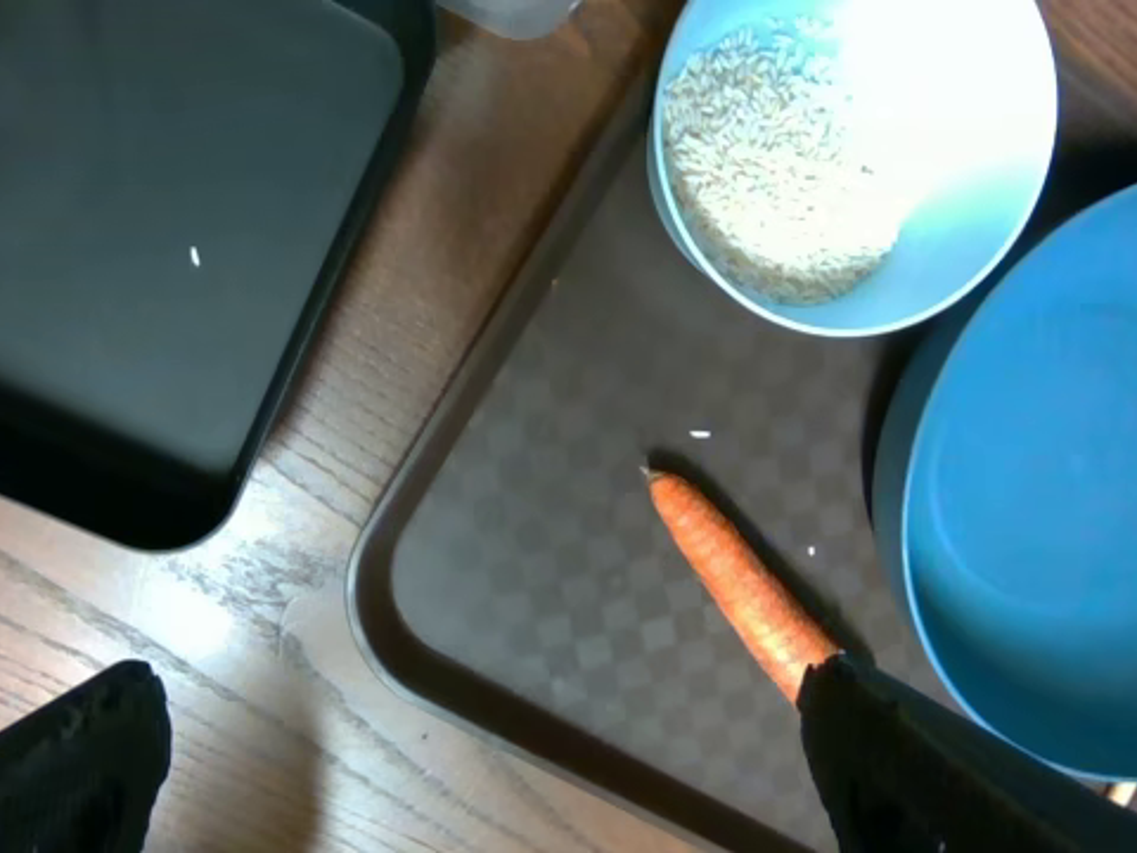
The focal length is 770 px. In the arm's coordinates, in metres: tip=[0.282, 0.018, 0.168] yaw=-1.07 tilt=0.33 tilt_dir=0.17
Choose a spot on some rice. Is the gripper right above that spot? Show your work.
Rice: pixel (792, 212)
Going straight down, the gripper lands at: (424, 453)
Offset right in the image ≈ 0.117 m
Offset up in the image ≈ 0.081 m
Image right, in the arm's axes = (cos(yaw), sin(yaw)) = (cos(-1.07), sin(-1.07)) = (0.480, -0.877)
Image up, in the arm's axes = (-sin(yaw), cos(yaw)) = (0.877, 0.480)
Move = offset right · image right + offset up · image up = 0.117 · (0.480, -0.877) + 0.081 · (0.877, 0.480) = (0.127, -0.064) m
Target = tip + move = (0.282, 0.018) + (0.127, -0.064) = (0.409, -0.046) m
Length of the move = √(0.127² + (-0.064)²) = 0.142 m
Lined up (within 0.02 m)? 0.142 ≥ 0.02, so no
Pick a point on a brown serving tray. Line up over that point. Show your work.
Brown serving tray: pixel (538, 624)
Going straight down, the gripper lands at: (424, 453)
Offset right in the image ≈ 0.042 m
Offset up in the image ≈ -0.065 m
Image right, in the arm's axes = (cos(yaw), sin(yaw)) = (cos(-1.07), sin(-1.07)) = (0.480, -0.877)
Image up, in the arm's axes = (-sin(yaw), cos(yaw)) = (0.877, 0.480)
Move = offset right · image right + offset up · image up = 0.042 · (0.480, -0.877) + (-0.065) · (0.877, 0.480) = (-0.037, -0.068) m
Target = tip + move = (0.282, 0.018) + (-0.037, -0.068) = (0.245, -0.050) m
Length of the move = √((-0.037)² + (-0.068)²) = 0.077 m
Already lined up (within 0.02 m)? 0.077 ≥ 0.02, so no
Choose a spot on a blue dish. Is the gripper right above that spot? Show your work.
Blue dish: pixel (1055, 465)
Going straight down, the gripper lands at: (424, 453)
Offset right in the image ≈ 0.238 m
Offset up in the image ≈ -0.007 m
Image right, in the arm's axes = (cos(yaw), sin(yaw)) = (cos(-1.07), sin(-1.07)) = (0.480, -0.877)
Image up, in the arm's axes = (-sin(yaw), cos(yaw)) = (0.877, 0.480)
Move = offset right · image right + offset up · image up = 0.238 · (0.480, -0.877) + (-0.007) · (0.877, 0.480) = (0.108, -0.212) m
Target = tip + move = (0.282, 0.018) + (0.108, -0.212) = (0.390, -0.194) m
Length of the move = √(0.108² + (-0.212)²) = 0.238 m
Lined up (within 0.02 m)? 0.238 ≥ 0.02, so no
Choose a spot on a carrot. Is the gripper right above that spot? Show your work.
Carrot: pixel (787, 640)
Going straight down, the gripper lands at: (424, 453)
Offset right in the image ≈ 0.124 m
Offset up in the image ≈ -0.063 m
Image right, in the arm's axes = (cos(yaw), sin(yaw)) = (cos(-1.07), sin(-1.07)) = (0.480, -0.877)
Image up, in the arm's axes = (-sin(yaw), cos(yaw)) = (0.877, 0.480)
Move = offset right · image right + offset up · image up = 0.124 · (0.480, -0.877) + (-0.063) · (0.877, 0.480) = (0.004, -0.139) m
Target = tip + move = (0.282, 0.018) + (0.004, -0.139) = (0.286, -0.121) m
Length of the move = √(0.004² + (-0.139)²) = 0.139 m
Lined up (within 0.02 m)? 0.139 ≥ 0.02, so no
